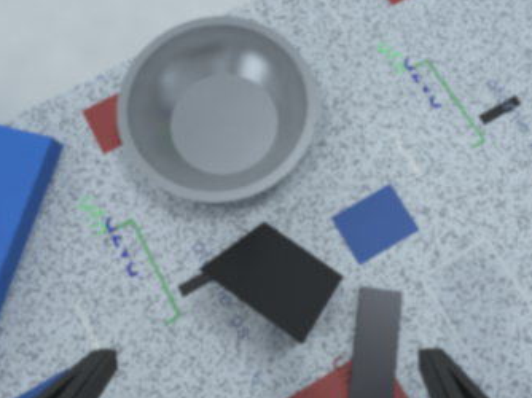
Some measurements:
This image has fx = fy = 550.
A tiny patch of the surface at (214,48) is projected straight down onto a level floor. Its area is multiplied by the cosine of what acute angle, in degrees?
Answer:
54
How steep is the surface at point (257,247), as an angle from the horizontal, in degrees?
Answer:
59
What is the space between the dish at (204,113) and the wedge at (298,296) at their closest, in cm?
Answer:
1.6
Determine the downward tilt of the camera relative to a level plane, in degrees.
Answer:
76
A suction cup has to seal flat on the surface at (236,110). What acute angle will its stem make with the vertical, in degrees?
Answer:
0
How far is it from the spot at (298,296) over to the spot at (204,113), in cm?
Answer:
11.9
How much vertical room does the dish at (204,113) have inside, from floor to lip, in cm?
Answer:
2.6
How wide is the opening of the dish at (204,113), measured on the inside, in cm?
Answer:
9.1
